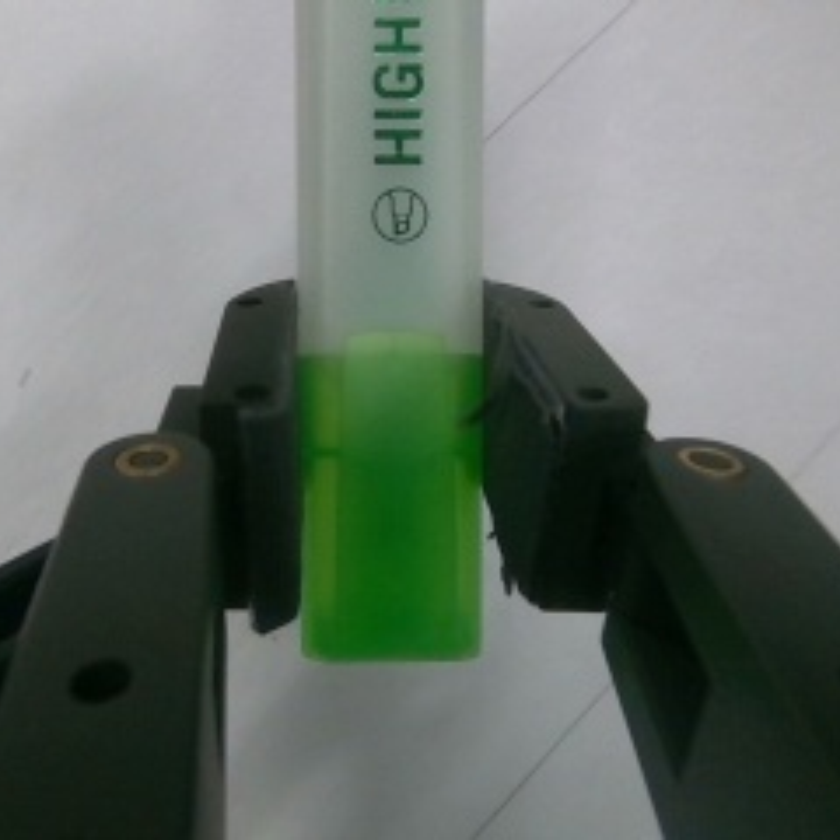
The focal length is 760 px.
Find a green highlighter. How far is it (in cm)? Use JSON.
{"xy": [390, 351], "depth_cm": 8.9}
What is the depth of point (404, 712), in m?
0.142
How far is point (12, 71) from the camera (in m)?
0.170
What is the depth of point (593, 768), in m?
0.139
